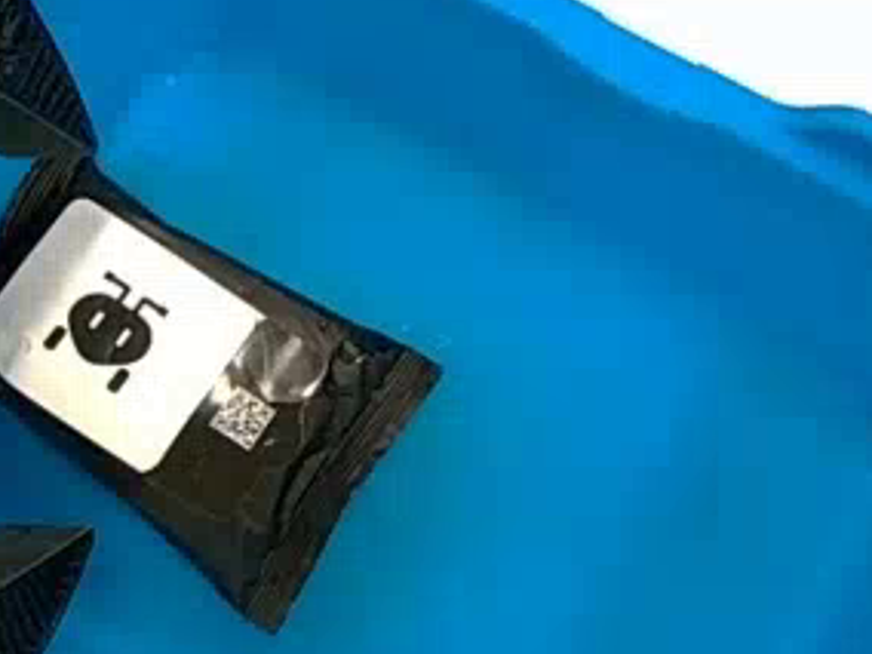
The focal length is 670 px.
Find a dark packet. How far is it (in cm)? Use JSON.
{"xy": [225, 397], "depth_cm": 18.7}
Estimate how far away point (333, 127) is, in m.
0.22
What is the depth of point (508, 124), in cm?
19.1
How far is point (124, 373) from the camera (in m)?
0.19
